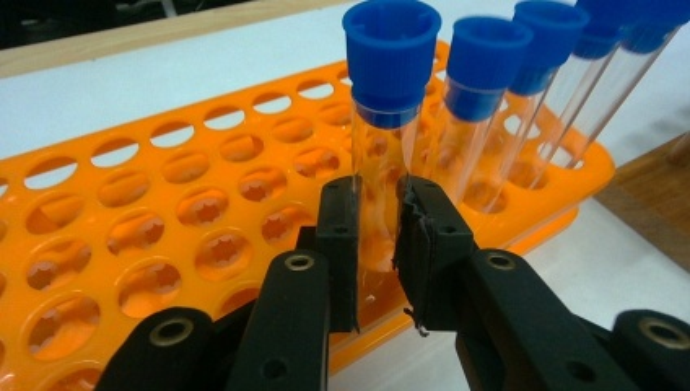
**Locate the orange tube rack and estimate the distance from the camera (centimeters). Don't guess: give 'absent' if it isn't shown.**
(165, 214), 12.4 cm

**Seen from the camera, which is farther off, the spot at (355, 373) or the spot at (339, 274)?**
The spot at (355, 373)

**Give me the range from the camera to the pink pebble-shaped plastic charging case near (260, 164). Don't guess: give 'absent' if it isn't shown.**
absent

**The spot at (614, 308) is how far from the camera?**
15.3 cm

